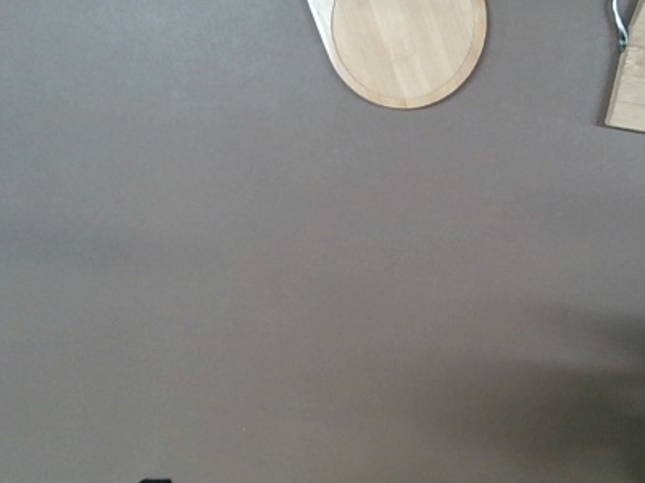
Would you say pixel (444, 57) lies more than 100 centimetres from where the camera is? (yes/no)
No.
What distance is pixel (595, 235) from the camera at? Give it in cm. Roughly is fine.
54 centimetres, roughly.
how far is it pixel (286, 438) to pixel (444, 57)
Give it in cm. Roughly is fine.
Roughly 40 centimetres in a straight line.
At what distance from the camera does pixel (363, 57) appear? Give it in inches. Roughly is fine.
21 inches.
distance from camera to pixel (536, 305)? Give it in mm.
Its depth is about 567 millimetres.
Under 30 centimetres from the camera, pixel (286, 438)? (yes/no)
No.
